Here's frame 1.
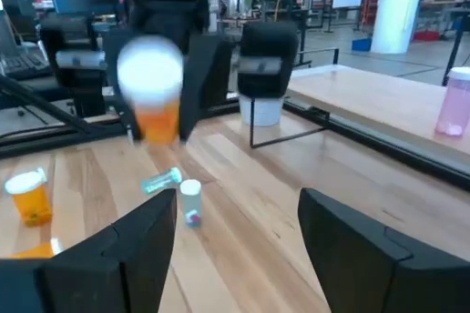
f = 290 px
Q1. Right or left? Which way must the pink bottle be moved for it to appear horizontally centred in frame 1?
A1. left

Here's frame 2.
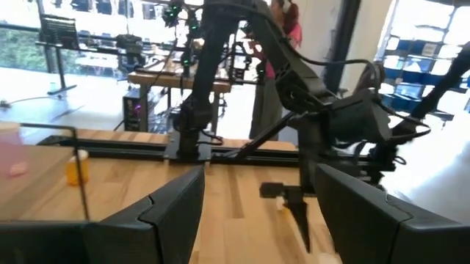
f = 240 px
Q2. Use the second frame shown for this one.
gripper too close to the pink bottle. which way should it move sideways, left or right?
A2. right

